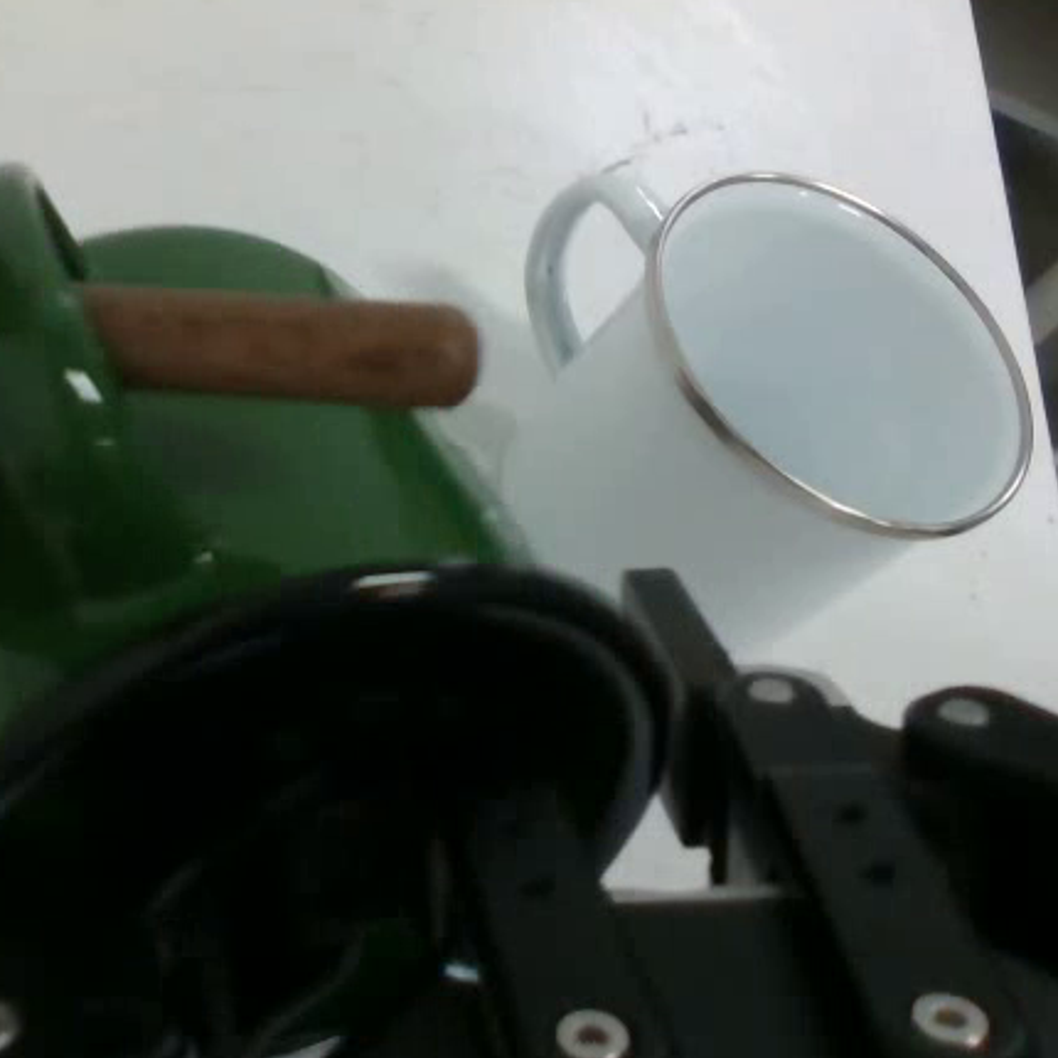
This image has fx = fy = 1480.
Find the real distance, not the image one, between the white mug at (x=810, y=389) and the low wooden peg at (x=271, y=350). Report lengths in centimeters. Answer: around 23 centimeters
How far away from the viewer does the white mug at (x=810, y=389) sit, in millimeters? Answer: around 328 millimeters
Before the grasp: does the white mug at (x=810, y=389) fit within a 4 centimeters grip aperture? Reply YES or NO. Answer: NO
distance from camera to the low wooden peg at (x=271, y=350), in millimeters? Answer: around 123 millimeters
